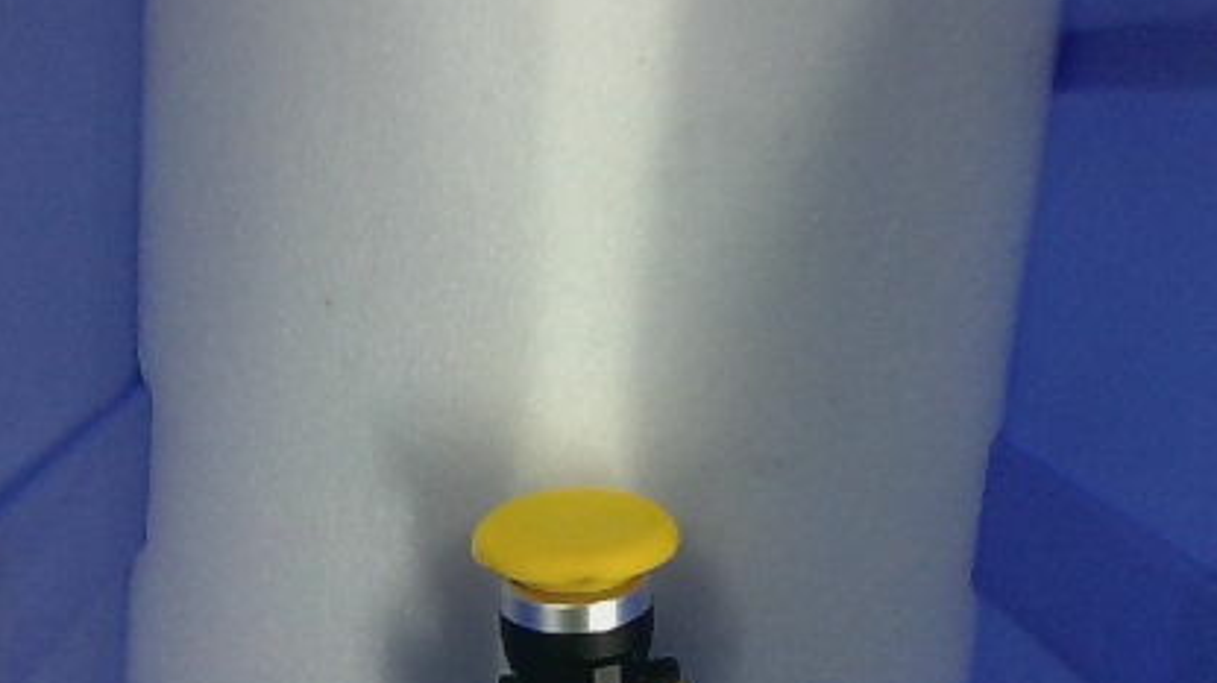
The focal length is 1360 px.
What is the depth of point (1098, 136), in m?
0.260
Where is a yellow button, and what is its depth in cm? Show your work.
Pixel: (587, 543)
Edges: (473, 543), (678, 543)
Span in the image = 678 - 473 = 205 px
Real span: about 3.8 cm
Distance from the camera = focal length * real span / span in the image = 1360 * 3.8 / 205 = 25.2 cm
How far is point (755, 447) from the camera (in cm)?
28.4
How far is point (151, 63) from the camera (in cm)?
24.9
